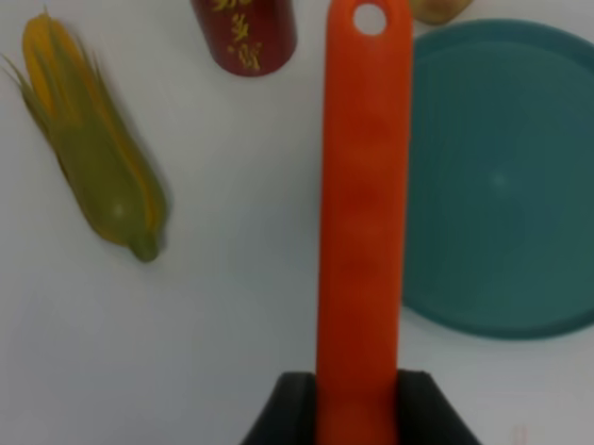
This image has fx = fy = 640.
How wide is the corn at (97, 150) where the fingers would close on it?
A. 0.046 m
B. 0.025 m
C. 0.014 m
A. 0.046 m
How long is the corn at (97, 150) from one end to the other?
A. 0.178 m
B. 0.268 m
A. 0.178 m
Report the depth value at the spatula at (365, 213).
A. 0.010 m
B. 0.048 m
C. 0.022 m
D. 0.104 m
D. 0.104 m
